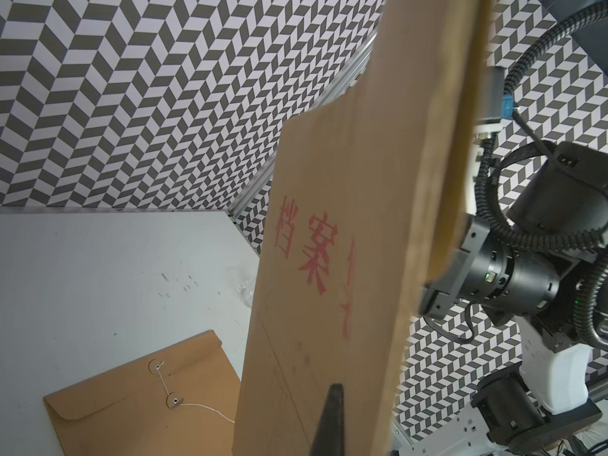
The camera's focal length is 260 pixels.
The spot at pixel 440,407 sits 26.9 inches from the camera.
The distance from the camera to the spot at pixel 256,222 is 33.7 inches.
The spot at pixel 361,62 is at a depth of 26.6 inches.
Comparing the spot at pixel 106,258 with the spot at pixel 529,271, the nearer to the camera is the spot at pixel 529,271.
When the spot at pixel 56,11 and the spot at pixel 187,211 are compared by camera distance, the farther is the spot at pixel 187,211.
